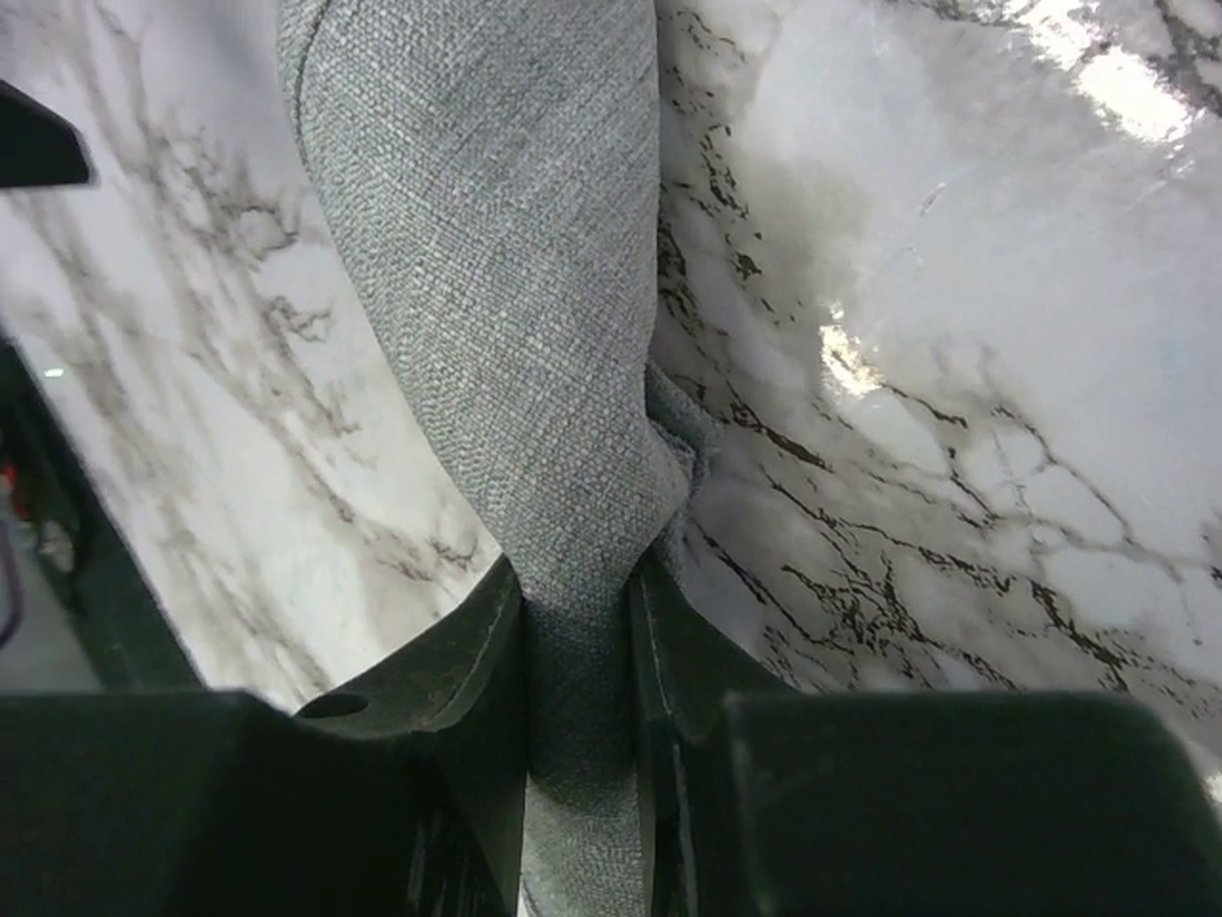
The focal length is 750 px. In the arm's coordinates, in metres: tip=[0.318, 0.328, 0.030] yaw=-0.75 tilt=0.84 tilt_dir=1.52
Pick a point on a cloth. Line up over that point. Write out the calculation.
Cloth: at (478, 134)
Spot straight below the gripper: (627, 540)
Error right in the image ≈ 0.005 m, ignoring height (the point only appears left of the landing spot because of the viewpoint)
Error up in the image ≈ 0.075 m
Image right, in the arm's axes = (cos(yaw), sin(yaw)) = (cos(-0.75), sin(-0.75)) = (0.732, -0.682)
Image up, in the arm's axes = (-sin(yaw), cos(yaw)) = (0.682, 0.732)
Move = error right × image right + error up × image up = 0.005 × (0.732, -0.682) + 0.075 × (0.682, 0.732) = (0.055, 0.051) m
Goal = tip + move = (0.318, 0.328) + (0.055, 0.051) = (0.373, 0.379) m
Length of the move = √(0.055² + 0.051²) = 0.075 m
Lined up to begin with (within 0.02 m)? 0.075 ≥ 0.02, so no
